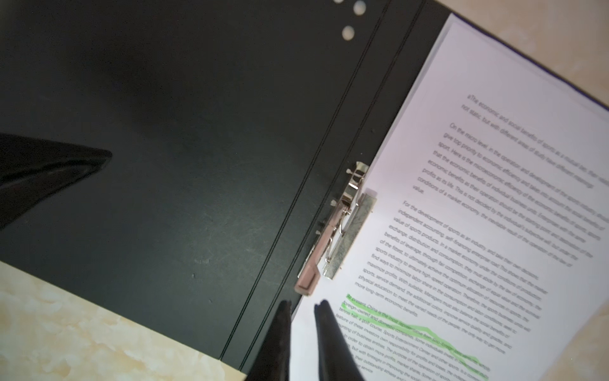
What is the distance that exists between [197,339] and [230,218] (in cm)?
11.2

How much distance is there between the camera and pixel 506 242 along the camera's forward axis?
0.538 feet

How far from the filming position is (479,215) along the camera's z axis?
0.160m

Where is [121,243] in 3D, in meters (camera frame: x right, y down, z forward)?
(-0.147, 0.040, 0.173)

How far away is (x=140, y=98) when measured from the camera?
0.493 feet

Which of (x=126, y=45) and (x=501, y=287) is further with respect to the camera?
(x=501, y=287)

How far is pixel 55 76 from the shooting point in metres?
0.149

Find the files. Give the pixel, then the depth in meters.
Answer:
(477,214), 0.160 meters

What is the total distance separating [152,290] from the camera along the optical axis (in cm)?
18.1

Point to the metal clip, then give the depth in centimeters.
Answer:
(339, 229), 16.4 centimeters

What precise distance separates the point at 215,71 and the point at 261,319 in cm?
18.5

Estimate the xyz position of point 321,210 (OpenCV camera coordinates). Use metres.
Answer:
(0.015, 0.014, 0.162)

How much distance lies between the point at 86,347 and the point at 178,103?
230 millimetres

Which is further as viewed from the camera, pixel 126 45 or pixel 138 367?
pixel 138 367

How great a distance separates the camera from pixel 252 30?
14.0 cm

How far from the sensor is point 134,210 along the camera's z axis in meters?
0.167

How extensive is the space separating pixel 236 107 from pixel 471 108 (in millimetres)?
161

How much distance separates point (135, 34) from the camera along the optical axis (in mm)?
143

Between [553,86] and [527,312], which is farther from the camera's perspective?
[527,312]
